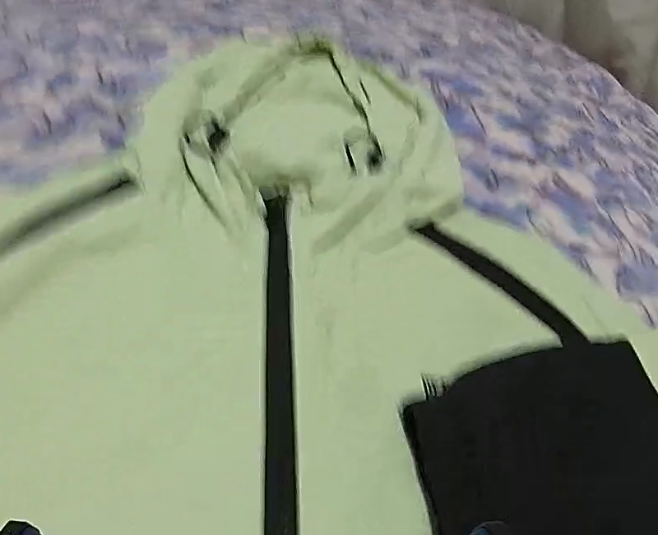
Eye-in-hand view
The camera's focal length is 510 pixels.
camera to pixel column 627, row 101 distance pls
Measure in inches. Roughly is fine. Its depth is about 33 in.
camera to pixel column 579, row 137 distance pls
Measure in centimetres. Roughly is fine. Maybe 59 cm.
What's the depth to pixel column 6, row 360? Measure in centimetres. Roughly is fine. Somewhere near 20 cm.
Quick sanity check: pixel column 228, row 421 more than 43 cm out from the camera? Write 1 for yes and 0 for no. 0
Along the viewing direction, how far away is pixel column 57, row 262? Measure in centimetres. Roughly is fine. 25 cm from the camera.
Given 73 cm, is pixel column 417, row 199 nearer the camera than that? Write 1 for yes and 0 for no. 1
